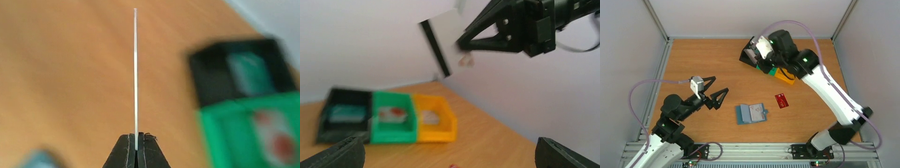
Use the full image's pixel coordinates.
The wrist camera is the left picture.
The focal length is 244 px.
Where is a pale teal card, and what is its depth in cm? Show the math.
Pixel: (247, 68)
Edge pixels: (242, 53), (259, 94)
Size in the image = √((259 − 242)² + (94 − 53)²) = 44 px
True size ≈ 9.1 cm
Distance from the camera = focal length × true size ÷ size in the image = 244 × 9.1 ÷ 44 = 50.5 cm
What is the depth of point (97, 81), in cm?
45.9
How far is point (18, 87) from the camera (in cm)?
43.2
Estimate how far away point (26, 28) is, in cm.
48.4
